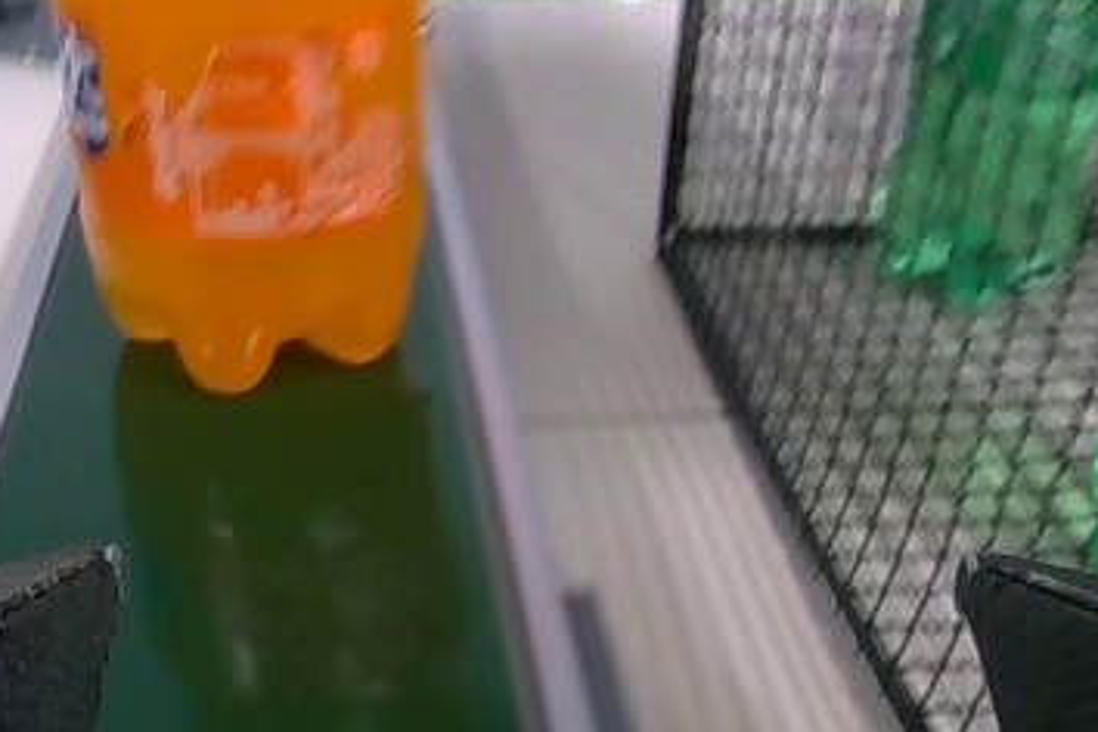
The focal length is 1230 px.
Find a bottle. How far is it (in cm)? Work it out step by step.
Location: (237, 88)
Edge pixels: (69, 68), (420, 68)
Apparent span = 420 − 69 = 351 px
Physical span ≈ 5.9 cm
Distance from the camera = focal length × physical span ÷ apparent span = 1230 × 5.9 ÷ 351 = 20.7 cm
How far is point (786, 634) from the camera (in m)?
0.27
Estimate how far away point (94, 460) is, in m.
0.20
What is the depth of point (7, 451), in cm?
20.6
